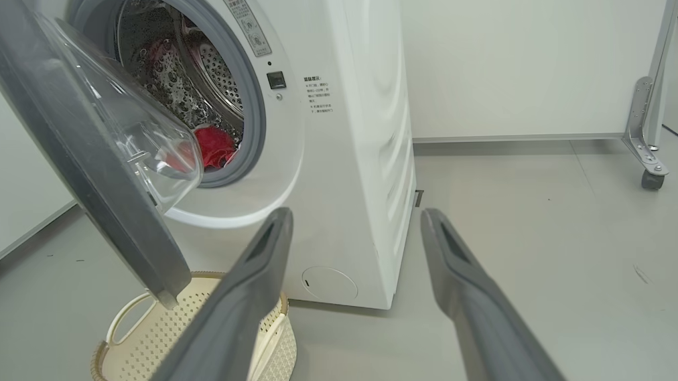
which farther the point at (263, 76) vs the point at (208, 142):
The point at (208, 142).
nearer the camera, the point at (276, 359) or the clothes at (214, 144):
The point at (276, 359).
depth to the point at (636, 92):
840 mm.
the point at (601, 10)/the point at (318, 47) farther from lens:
The point at (601, 10).
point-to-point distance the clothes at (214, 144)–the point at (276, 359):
417 mm.
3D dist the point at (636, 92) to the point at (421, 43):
566 mm.
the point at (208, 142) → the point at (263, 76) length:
276 mm.
